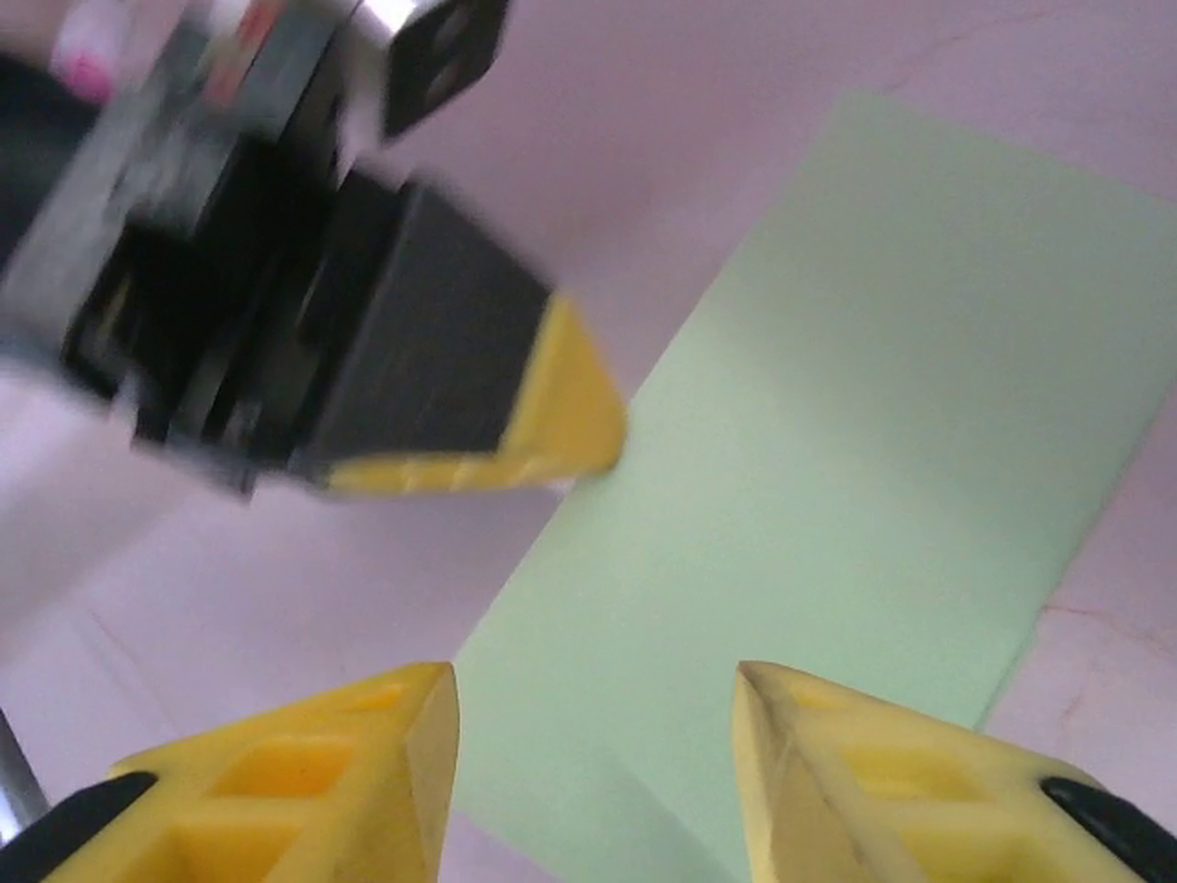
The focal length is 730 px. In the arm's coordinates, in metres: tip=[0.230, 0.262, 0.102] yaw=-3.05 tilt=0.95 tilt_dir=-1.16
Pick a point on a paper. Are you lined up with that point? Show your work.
Paper: at (865, 424)
Where the gripper would land if lowered vertically: (748, 726)
Gap right in the image ≈ 0.036 m
Gap up in the image ≈ 0.071 m
Image right, in the arm's axes = (cos(yaw), sin(yaw)) = (cos(-3.05), sin(-3.05)) = (-0.996, -0.091)
Image up, in the arm's axes = (-sin(yaw), cos(yaw)) = (0.091, -0.996)
Move = gap right * image right + gap up * image up = 0.036 * (-0.996, -0.091) + 0.071 * (0.091, -0.996) = (-0.029, -0.074) m
New position = tip + move = (0.230, 0.262) + (-0.029, -0.074) = (0.201, 0.188) m
Length of the move = sqrt((-0.029)^2 + (-0.074)^2) = 0.079 m
Lined up (within 0.02 m)? 0.079 >= 0.02, so no
